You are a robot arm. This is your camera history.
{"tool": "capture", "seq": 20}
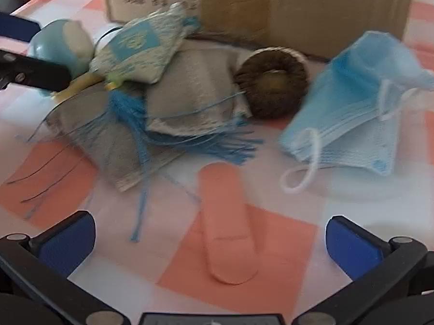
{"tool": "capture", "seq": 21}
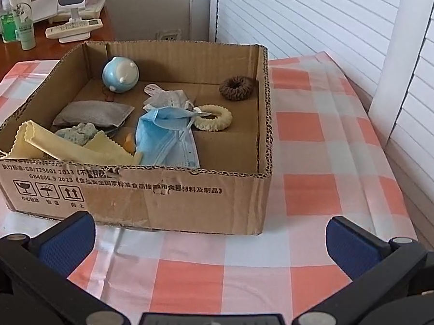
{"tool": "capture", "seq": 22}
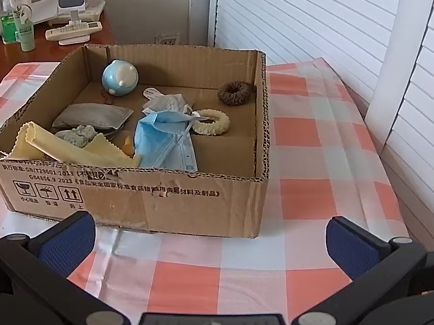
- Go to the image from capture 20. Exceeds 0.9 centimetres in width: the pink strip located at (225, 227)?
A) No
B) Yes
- B) Yes
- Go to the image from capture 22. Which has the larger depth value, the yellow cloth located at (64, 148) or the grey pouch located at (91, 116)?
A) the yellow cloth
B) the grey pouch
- B) the grey pouch
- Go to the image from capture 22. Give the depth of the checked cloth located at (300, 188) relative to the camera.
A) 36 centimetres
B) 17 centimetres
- A) 36 centimetres
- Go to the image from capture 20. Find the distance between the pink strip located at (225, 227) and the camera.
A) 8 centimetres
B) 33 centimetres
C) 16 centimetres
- C) 16 centimetres
